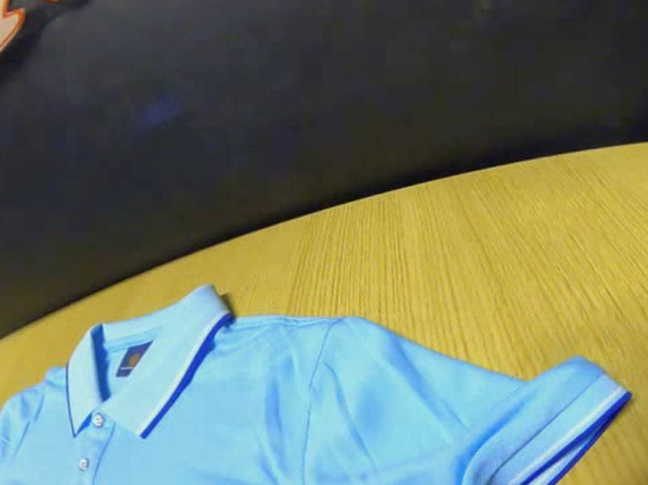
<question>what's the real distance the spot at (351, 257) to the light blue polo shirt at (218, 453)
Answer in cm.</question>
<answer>Somewhere around 16.6 centimetres.</answer>
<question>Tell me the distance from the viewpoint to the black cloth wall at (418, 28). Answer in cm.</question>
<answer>Depth: 28.3 centimetres.</answer>
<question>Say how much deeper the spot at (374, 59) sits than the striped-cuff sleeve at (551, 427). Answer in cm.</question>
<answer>Roughly 17.2 centimetres.</answer>
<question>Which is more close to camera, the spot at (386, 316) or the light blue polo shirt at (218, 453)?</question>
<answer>Pretty sure it's the light blue polo shirt at (218, 453).</answer>
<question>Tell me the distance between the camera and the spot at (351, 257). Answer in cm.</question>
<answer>Looks like 29.1 centimetres.</answer>
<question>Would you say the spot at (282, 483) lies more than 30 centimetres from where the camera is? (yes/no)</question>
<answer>no</answer>
